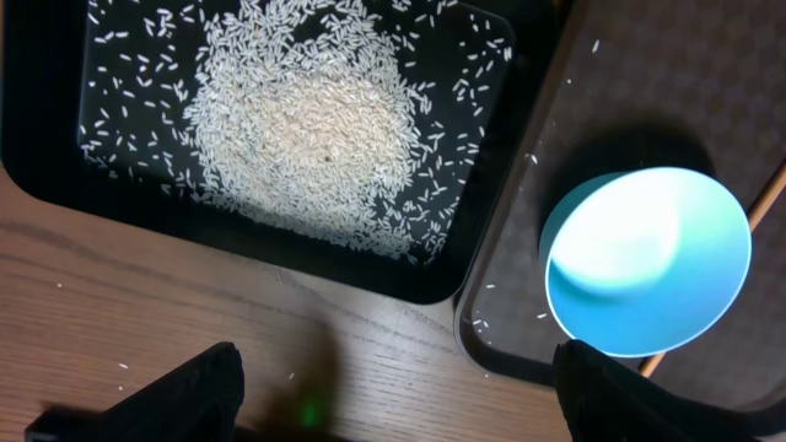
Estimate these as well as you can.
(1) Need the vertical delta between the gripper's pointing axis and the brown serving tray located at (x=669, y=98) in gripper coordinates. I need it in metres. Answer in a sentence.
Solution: For the arm to point straight at the brown serving tray located at (x=669, y=98), its up/down shift in the gripper's own frame is 0.032 m up.
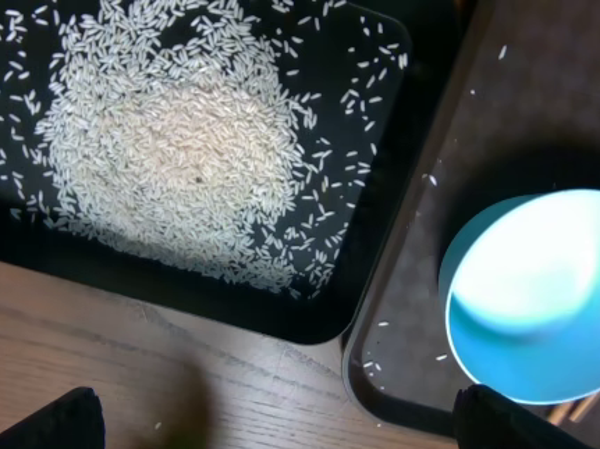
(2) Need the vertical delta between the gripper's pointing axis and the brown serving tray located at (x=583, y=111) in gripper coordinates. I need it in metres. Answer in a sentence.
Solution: For the arm to point straight at the brown serving tray located at (x=583, y=111), its up/down shift in the gripper's own frame is 0.032 m up.
